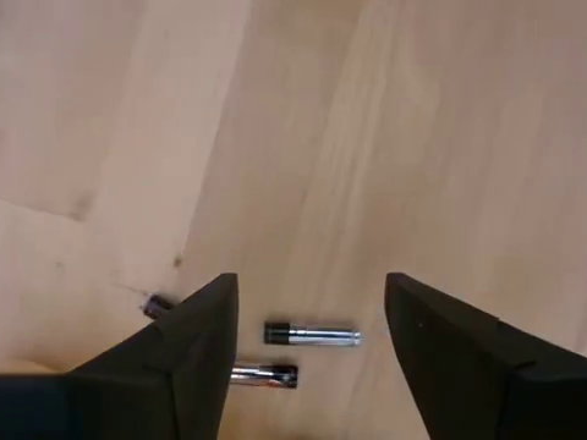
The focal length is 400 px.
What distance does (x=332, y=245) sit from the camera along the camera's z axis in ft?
0.580

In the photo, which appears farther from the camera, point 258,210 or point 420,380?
point 258,210

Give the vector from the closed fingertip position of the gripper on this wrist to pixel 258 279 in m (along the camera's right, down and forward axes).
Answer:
(-0.022, 0.006, 0.066)

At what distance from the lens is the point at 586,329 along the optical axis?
18.1 centimetres

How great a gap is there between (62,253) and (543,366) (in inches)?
7.09

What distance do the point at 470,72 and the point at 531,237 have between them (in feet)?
0.258

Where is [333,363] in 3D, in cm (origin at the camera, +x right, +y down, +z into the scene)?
(1.8, 6.5, 17.8)

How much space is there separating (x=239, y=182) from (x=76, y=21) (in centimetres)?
10.1

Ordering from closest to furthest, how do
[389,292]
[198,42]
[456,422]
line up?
[456,422]
[389,292]
[198,42]

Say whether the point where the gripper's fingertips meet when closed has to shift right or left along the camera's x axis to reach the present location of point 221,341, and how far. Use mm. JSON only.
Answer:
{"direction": "left", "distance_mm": 23}

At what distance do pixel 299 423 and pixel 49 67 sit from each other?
19.4cm

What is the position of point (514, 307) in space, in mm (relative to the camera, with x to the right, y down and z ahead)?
(100, 40, 180)

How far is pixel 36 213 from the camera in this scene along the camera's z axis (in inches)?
6.77

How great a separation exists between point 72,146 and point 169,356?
0.480 ft

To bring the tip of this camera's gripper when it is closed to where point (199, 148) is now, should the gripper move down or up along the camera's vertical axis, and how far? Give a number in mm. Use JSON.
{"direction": "up", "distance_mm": 52}

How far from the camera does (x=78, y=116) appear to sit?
0.564 feet

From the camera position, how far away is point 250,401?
177 millimetres

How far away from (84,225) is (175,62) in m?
0.082

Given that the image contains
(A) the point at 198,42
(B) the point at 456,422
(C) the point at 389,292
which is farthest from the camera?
(A) the point at 198,42

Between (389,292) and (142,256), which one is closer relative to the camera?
(389,292)

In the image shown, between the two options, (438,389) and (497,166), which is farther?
(497,166)

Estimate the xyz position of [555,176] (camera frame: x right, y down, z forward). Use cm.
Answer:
(11.7, -1.9, 17.9)

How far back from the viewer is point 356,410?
0.179 metres

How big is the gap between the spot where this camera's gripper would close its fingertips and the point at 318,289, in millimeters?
68

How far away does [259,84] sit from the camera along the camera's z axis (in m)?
0.174

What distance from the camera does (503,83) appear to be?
0.583 feet

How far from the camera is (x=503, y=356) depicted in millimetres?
64
